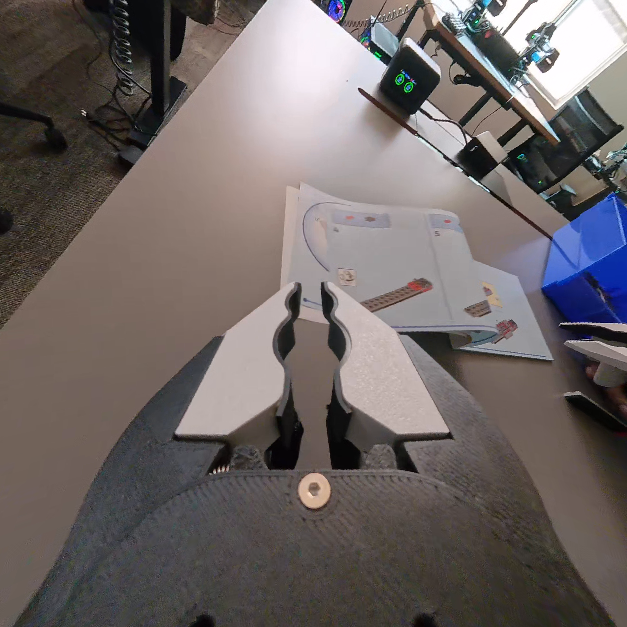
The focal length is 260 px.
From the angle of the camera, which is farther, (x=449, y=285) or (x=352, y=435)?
(x=449, y=285)

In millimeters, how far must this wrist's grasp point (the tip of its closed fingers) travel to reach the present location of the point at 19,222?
1156

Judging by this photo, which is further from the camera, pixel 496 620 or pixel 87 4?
pixel 87 4

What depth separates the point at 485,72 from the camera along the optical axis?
1.589m

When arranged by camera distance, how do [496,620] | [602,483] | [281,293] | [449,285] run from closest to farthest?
[496,620], [281,293], [449,285], [602,483]

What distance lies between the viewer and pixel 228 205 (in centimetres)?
19.2

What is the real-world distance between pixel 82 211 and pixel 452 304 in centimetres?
119.9

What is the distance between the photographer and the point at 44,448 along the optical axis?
104 mm

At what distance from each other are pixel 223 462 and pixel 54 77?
176.4 centimetres

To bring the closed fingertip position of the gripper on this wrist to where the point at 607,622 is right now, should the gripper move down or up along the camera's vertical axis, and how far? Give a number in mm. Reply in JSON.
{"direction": "down", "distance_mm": 63}

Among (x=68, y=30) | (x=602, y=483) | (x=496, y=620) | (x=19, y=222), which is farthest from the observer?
(x=68, y=30)

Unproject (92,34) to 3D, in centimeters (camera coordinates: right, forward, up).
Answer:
(-106.1, 126.2, 134.0)

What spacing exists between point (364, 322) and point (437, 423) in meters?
0.044

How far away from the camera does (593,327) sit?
333 millimetres

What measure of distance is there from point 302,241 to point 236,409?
0.165m

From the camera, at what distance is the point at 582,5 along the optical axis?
2563mm

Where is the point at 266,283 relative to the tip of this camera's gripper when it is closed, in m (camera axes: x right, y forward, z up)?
(-0.032, 0.030, 0.005)

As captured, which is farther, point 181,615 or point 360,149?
point 360,149

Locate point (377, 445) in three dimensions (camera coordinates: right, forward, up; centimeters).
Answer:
(1.5, 6.1, -3.0)

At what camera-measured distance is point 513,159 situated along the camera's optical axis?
2317 mm

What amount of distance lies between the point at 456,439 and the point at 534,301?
0.437 meters

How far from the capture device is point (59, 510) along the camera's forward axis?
0.100m

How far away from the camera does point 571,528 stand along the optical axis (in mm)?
232

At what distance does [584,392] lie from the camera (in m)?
0.347

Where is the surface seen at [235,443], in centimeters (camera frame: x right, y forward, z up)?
(-1.9, 6.3, -3.1)

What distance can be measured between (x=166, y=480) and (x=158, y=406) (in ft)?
0.069

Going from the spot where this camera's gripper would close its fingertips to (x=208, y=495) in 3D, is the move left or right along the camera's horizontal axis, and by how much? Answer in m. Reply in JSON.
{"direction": "left", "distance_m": 0.020}
